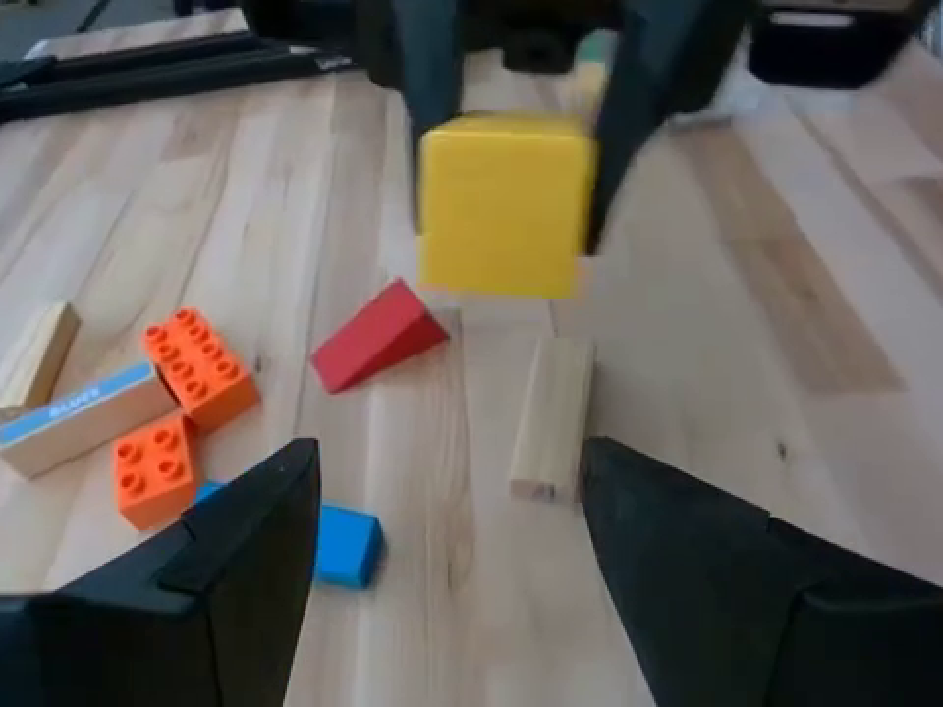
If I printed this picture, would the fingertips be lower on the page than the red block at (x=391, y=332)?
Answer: Yes.
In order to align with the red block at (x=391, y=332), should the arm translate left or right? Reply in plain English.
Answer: To reach the red block at (x=391, y=332), the hand has to go left.
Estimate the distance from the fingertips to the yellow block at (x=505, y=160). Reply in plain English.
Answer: The distance from the fingertips to the yellow block at (x=505, y=160) is 2.2 inches.
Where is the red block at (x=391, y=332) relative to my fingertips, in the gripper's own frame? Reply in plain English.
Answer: Measured from the fingertips in the tool frame, the red block at (x=391, y=332) lies 0.4 inches left, 1.3 inches down and 7.0 inches forward.
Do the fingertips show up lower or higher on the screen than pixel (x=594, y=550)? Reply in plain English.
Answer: In the image, the fingertips appear higher than pixel (x=594, y=550).
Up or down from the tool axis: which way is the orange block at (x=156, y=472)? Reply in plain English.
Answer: In the end effector's frame, pointing straight at the orange block at (x=156, y=472) requires the gripper to move down.
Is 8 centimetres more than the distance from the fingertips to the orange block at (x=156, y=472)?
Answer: no
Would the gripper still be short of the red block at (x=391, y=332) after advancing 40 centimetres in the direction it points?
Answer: no
